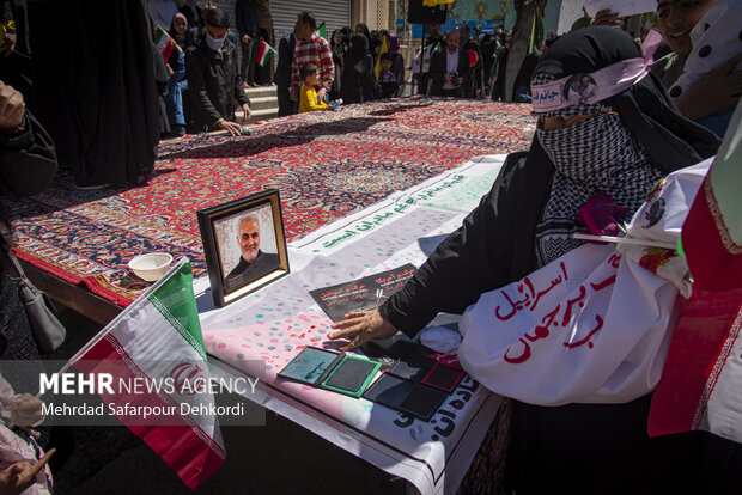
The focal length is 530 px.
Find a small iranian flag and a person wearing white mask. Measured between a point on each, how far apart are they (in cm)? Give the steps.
Small iranian flag: at (153, 361), depth ≈ 107.0 cm
Person wearing white mask: at (214, 78), depth ≈ 381.2 cm
Offset in the image plane ≈ 158.9 cm
Depth offset = 381.2 - 107.0 = 274.2 cm
Total distance = √(offset in the image plane² + depth offset²) = √(158.9² + 274.2²) = 316.9 cm
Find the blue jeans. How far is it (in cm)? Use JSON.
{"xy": [176, 95], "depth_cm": 487.9}
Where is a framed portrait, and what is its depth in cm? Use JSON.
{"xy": [243, 245], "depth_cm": 146.0}
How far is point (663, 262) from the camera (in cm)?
96.6
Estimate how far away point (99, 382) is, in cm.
102.6
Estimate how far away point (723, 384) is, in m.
0.995
